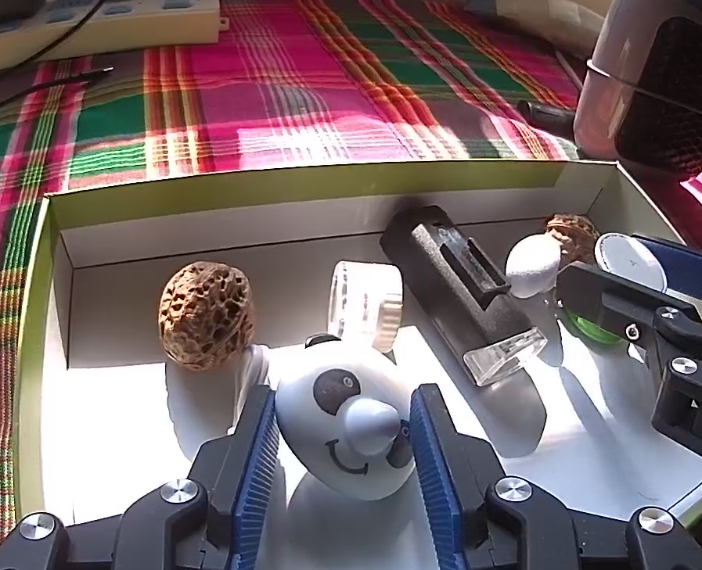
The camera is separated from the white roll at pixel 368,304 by 13.6 cm.
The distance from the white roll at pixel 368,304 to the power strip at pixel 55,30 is 28.0 cm.
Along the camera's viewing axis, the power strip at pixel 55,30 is 23.8 cm out.
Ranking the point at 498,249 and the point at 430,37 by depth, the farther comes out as the point at 430,37.
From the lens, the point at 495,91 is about 31.5 cm away.
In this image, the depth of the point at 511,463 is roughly 13.8 cm.
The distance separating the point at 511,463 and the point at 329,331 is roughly 7.1 cm.
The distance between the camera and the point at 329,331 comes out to 15.2 cm.
